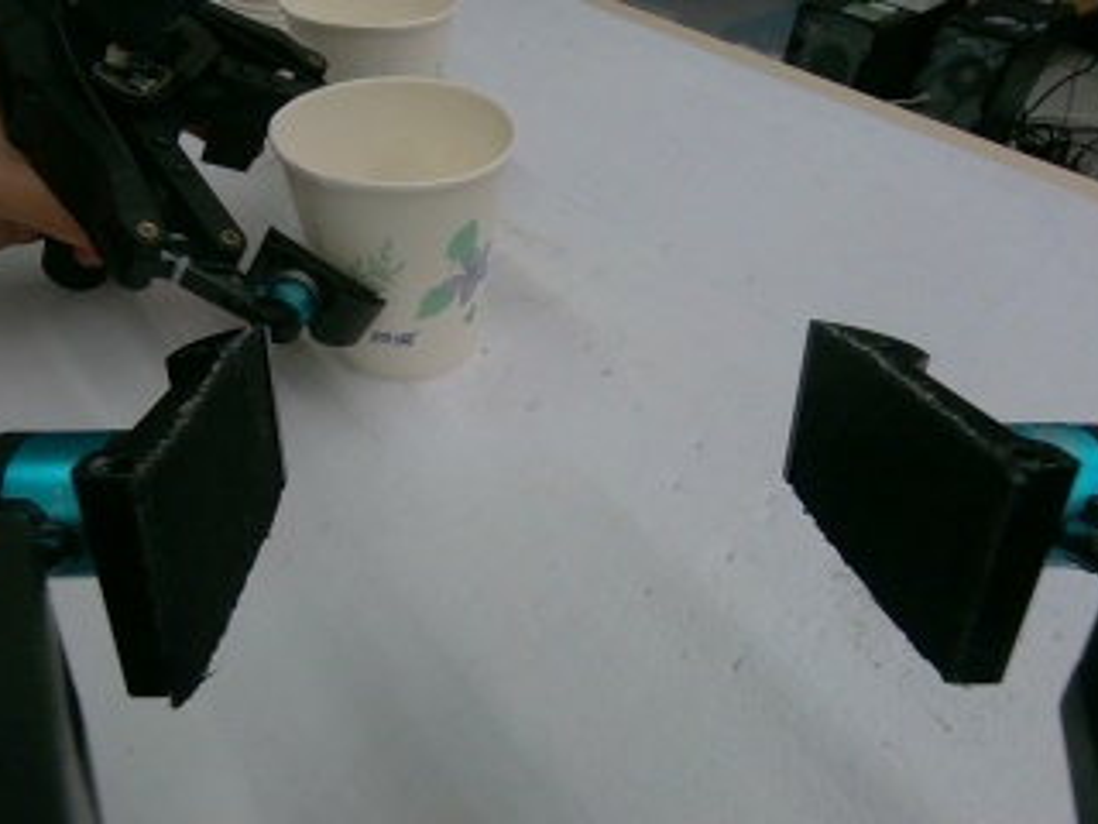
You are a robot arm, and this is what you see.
width across the cup at x=392, y=145 (millimeters)	57
the cup at x=392, y=145 overall length (millimeters)	96
the cup at x=392, y=145 depth estimate (millimeters)	252
